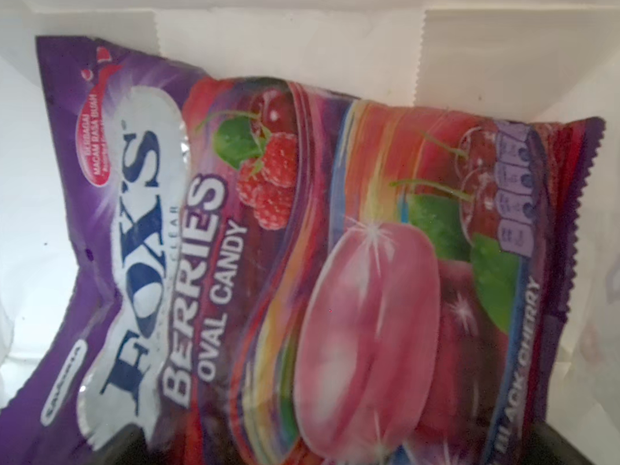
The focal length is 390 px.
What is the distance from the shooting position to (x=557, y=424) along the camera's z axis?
0.445 feet

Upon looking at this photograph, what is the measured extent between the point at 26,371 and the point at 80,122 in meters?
0.09

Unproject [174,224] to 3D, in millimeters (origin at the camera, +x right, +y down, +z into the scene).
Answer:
(-37, -2, 109)

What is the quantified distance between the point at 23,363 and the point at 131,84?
0.10 m

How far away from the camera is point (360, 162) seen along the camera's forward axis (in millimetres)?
105

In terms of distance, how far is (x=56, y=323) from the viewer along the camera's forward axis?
0.517ft

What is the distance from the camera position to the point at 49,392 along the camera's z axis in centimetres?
11.5

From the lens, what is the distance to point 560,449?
0.265 ft

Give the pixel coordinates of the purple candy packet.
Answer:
(323, 252)

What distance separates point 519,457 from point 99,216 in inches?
5.16

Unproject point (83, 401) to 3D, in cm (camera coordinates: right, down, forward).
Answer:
(-6.1, 4.2, 11.1)

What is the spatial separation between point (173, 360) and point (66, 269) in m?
0.09

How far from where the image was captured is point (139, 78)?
0.12 metres

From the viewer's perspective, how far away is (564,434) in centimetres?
13.4

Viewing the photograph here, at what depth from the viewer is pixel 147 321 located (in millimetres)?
109
